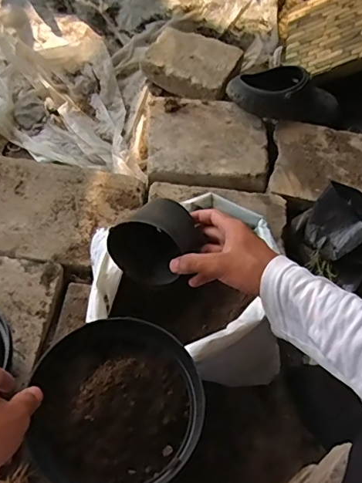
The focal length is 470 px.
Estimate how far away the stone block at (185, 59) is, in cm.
110.2
